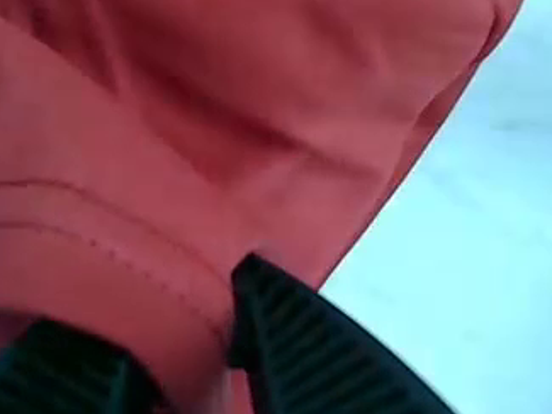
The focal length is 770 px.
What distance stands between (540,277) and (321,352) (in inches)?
5.08

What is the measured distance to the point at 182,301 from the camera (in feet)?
0.391

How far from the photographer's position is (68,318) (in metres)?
0.109

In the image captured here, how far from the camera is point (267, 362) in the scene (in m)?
0.105

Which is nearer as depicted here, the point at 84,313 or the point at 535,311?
the point at 84,313

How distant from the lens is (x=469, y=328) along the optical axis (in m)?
0.222

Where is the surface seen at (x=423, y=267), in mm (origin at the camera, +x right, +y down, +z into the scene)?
(41, 17, 217)

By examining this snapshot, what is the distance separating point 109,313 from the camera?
0.365ft

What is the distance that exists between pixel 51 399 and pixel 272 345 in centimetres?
3.0

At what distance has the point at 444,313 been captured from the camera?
221 mm

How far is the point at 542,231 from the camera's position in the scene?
21.3cm

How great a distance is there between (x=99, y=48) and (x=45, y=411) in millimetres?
99

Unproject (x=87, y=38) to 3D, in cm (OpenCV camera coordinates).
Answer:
(-4.3, -3.9, 17.2)

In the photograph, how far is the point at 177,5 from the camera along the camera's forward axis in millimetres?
165

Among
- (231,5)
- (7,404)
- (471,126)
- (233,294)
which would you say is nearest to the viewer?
(7,404)

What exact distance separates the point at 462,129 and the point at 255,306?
0.353 feet

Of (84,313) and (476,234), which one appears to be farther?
(476,234)

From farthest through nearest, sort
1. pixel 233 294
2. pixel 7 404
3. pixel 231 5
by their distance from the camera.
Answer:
pixel 231 5 → pixel 233 294 → pixel 7 404

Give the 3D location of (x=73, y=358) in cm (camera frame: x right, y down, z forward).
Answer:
(-2.7, 2.0, 10.3)

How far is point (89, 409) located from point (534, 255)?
153mm

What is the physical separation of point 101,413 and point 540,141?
0.149 meters

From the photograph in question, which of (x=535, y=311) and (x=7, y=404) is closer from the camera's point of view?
(x=7, y=404)

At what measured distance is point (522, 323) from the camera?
221mm
